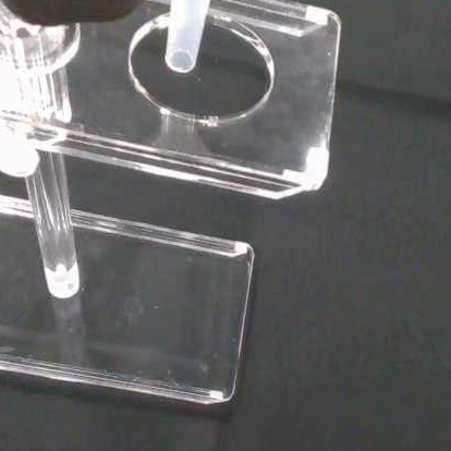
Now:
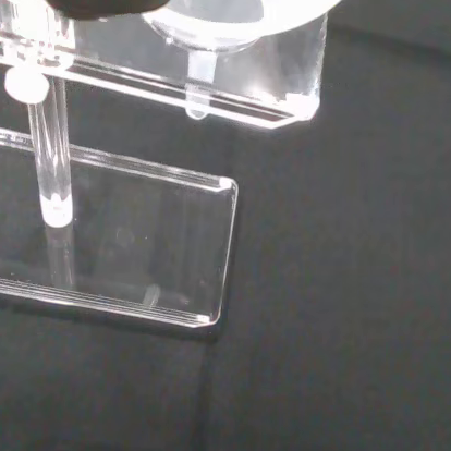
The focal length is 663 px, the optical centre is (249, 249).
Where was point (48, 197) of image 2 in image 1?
[52, 268]
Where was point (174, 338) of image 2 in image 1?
[185, 416]
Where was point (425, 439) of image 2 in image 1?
out of view
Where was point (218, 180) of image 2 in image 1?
[233, 245]
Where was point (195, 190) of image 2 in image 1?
[209, 255]
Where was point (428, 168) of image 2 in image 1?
out of view
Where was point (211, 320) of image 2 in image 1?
[225, 397]
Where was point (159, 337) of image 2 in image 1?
[169, 415]
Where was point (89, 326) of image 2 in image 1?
[95, 404]
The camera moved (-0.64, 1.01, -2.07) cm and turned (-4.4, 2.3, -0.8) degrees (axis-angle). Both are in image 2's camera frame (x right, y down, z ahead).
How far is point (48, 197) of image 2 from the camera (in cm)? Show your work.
Match in image 1: (52, 268)
Lens distortion: small
Without the rotation = (52, 268) rotated by (4.4, -2.3, 0.8) degrees = (23, 214)
Disparity in x = 23 − 48 = -25 px
Pixels from centre = 23 − 249 = -226 px
Depth = (focal length × move right − pixels from centre × move ahead) / disparity = (663 × (-0.64) − (-226) × (-2.07)) / (-25) = (-424.32 − 467.82) / (-25) = -892.14 / (-25) = 35.7 cm
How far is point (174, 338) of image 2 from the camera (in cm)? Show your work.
Match in image 1: (185, 416)
Lens distortion: small
Without the rotation = (185, 416) rotated by (4.4, -2.3, 0.8) degrees = (157, 362)
Disparity in y = 362 − 338 = 24 px
Pixels from centre = 362 − 249 = 113 px
Depth = (focal length × move down − pixels from centre × move ahead) / disparity = (663 × 1.01 − 113 × (-2.07)) / 24 = (669.63 − (-233.91)) / 24 = 903.54 / 24 = 37.6 cm
